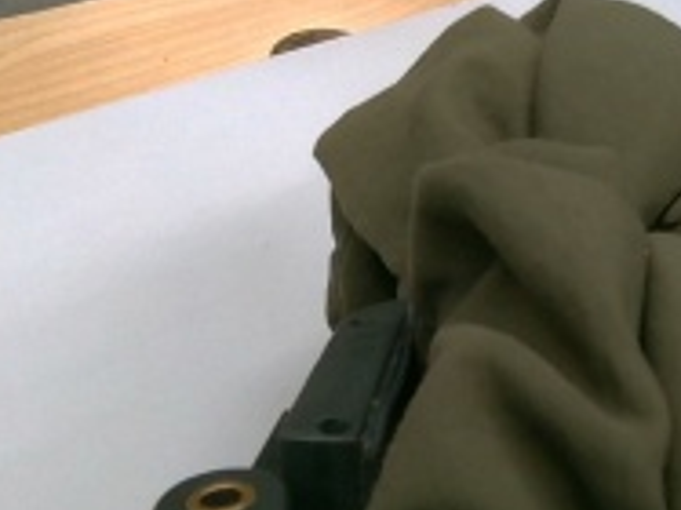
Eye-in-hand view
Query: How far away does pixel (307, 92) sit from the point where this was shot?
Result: 30.7 centimeters.
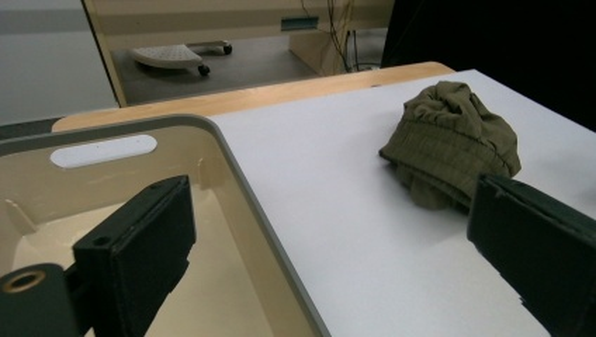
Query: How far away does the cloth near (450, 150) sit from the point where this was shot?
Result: 29.5 centimeters.
